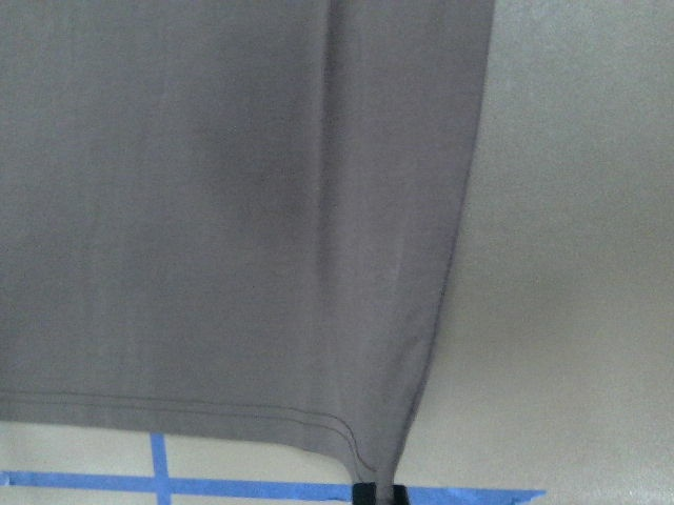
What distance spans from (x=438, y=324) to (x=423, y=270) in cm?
2.9

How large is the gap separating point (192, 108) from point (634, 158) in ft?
0.72

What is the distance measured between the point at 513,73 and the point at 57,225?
10.11 inches

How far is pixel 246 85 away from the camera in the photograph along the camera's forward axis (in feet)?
0.84

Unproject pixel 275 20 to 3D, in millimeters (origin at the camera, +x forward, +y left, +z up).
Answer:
(251, 33, 119)

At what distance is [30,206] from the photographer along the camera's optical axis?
276 millimetres

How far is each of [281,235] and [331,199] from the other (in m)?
0.03

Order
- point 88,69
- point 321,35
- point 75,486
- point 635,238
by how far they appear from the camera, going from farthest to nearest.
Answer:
point 75,486, point 88,69, point 321,35, point 635,238

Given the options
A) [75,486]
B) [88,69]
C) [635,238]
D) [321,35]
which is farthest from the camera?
[75,486]

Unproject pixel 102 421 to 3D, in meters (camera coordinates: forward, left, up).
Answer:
(0.280, 0.136, -0.098)

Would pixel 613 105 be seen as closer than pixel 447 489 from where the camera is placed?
Yes

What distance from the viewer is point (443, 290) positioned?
0.24m

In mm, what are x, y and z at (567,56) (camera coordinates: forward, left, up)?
(229, -108, 92)

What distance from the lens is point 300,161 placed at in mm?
253

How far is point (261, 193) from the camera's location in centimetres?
25.9

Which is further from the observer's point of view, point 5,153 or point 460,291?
point 5,153

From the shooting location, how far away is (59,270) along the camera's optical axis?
278mm

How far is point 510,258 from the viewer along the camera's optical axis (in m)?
0.24

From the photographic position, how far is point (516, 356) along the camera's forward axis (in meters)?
0.24

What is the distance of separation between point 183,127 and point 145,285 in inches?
3.53

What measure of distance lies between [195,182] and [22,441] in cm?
20.7

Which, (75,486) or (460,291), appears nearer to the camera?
(460,291)

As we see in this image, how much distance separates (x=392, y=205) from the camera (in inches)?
9.51
